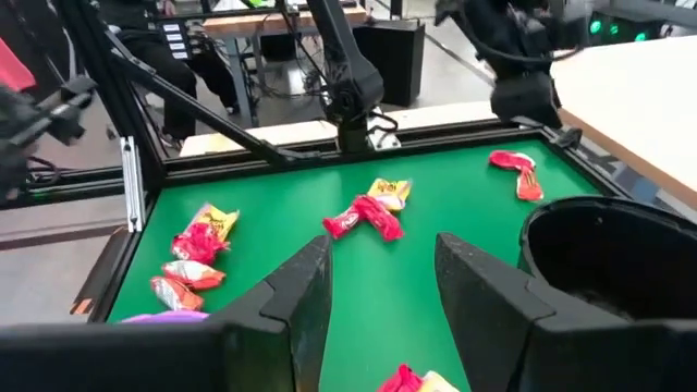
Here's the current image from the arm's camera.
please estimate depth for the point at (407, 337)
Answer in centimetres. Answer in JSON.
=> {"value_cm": 38.3}
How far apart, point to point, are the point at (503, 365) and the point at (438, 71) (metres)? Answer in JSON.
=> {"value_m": 3.464}
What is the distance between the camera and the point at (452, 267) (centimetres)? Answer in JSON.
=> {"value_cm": 9.0}
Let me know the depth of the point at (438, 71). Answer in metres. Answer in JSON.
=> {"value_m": 3.233}
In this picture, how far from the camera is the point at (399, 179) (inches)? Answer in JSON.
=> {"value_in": 24.1}
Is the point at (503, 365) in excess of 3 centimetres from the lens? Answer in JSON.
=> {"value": true}
